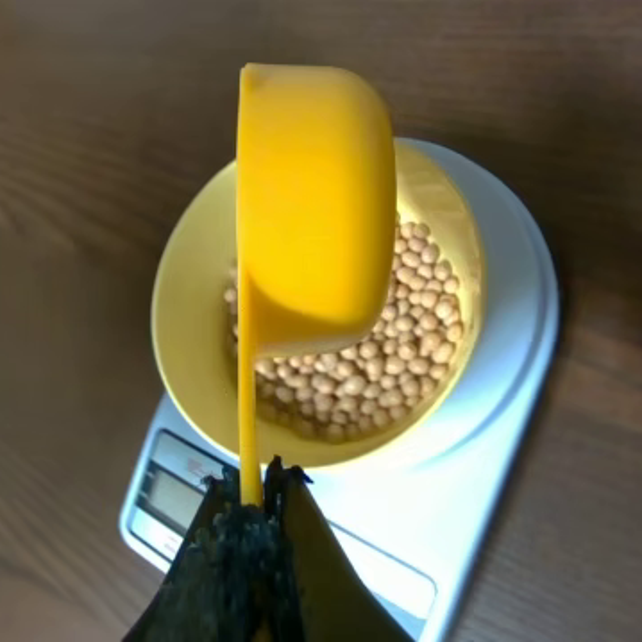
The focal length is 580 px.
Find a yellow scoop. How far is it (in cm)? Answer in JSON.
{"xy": [313, 129], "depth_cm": 10.4}
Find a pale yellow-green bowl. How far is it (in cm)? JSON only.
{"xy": [192, 317], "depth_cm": 23.1}
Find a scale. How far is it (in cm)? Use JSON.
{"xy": [410, 508], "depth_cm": 21.7}
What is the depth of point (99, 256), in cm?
36.5
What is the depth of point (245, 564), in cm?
7.1
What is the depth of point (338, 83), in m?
0.110
